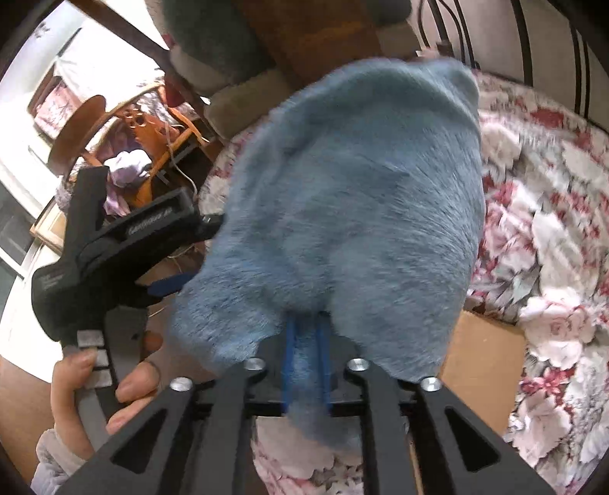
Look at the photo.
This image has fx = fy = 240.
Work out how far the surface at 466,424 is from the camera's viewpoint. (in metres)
0.040 metres
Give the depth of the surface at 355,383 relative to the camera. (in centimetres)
6.6 centimetres
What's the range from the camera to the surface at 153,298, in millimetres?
150 millimetres
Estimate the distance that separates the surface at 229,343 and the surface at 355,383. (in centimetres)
6.4 centimetres
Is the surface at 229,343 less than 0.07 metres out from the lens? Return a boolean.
false
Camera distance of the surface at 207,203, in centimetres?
35.9 centimetres
